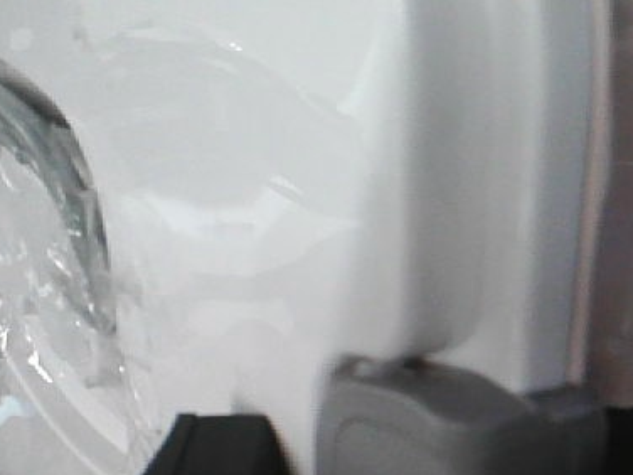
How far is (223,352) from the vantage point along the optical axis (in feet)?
0.40

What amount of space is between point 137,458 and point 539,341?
124mm

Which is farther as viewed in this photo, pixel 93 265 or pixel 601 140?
pixel 93 265

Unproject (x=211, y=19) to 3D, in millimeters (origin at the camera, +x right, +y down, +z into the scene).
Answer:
(-13, -28, 110)

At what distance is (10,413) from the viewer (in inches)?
10.58

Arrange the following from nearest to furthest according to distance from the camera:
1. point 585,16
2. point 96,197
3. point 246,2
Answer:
point 585,16
point 246,2
point 96,197

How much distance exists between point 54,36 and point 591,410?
4.16 inches

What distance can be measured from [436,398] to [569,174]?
2.8 cm

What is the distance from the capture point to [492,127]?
0.282 feet

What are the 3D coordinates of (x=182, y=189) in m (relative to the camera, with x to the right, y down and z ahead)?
(-0.019, -0.007, 0.121)

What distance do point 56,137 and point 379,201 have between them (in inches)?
3.37

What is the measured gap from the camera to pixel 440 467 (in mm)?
83

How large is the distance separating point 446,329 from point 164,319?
2.40 inches

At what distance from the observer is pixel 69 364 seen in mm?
197

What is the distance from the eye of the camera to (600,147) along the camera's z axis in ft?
0.29

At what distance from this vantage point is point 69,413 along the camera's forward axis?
21.6 centimetres

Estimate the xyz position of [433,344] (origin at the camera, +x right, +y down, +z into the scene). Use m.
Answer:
(0.013, 0.012, 0.094)

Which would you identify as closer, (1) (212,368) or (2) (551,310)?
(2) (551,310)

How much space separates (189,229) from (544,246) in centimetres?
5.4

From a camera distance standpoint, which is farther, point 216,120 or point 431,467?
point 216,120

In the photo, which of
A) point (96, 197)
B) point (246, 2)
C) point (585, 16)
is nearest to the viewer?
point (585, 16)

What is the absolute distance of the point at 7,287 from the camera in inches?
8.53

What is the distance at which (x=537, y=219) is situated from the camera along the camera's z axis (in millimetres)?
88
